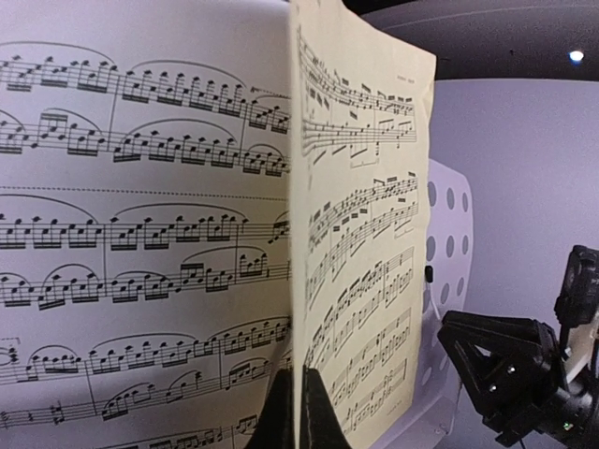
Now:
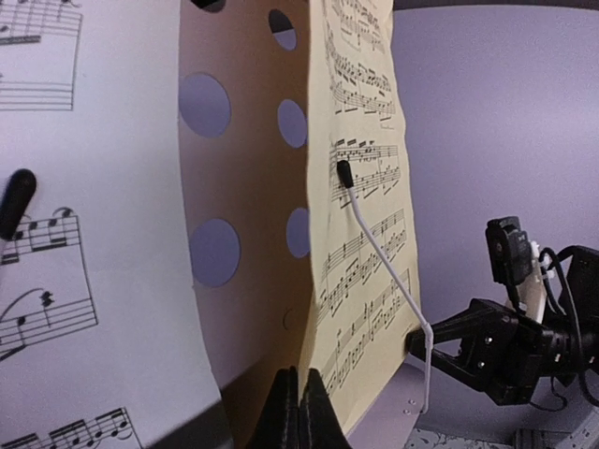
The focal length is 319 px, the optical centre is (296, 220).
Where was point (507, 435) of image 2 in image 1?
out of view
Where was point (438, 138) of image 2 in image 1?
[526, 208]
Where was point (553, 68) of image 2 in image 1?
out of view
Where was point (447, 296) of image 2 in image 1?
hidden
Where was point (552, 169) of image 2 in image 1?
out of view
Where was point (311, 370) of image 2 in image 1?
on the gripper
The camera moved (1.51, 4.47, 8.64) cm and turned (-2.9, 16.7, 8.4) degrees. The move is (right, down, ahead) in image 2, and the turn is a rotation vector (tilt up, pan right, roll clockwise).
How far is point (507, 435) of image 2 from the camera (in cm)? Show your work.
In image 1: out of view, so can't triangulate
Depth by eye ≈ 53.4 cm
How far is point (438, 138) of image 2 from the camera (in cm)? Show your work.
In image 1: (526, 208)
Lens distortion: too large to triangulate
Depth by eye ≈ 55.4 cm
